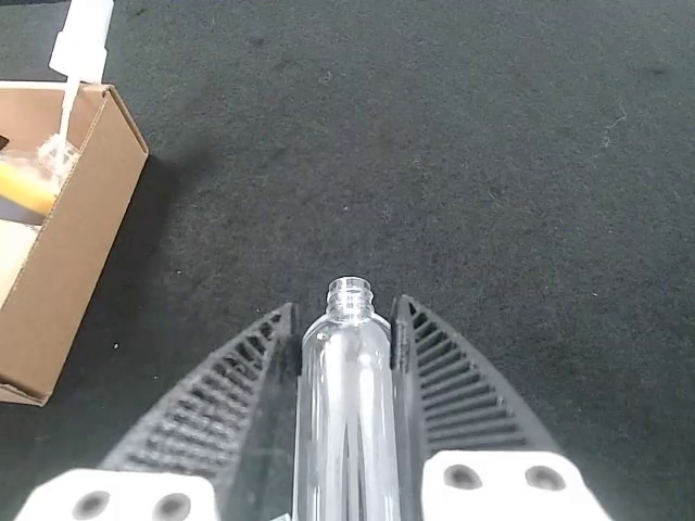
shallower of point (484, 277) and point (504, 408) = point (504, 408)
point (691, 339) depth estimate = 20.7 cm
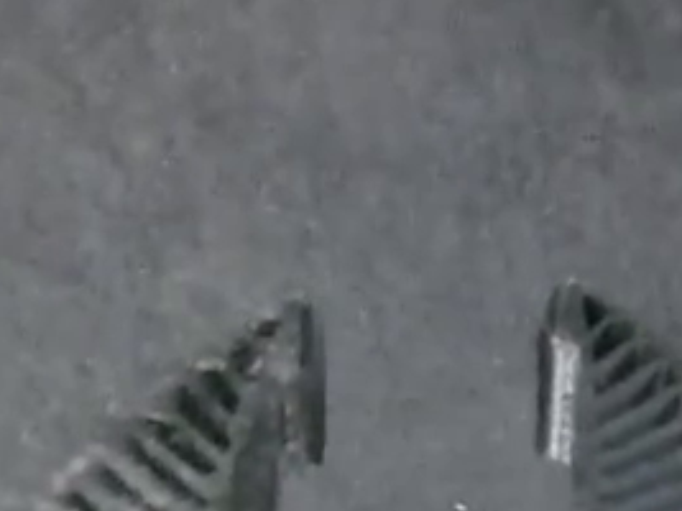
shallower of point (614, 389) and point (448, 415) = point (614, 389)
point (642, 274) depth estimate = 17.5 cm
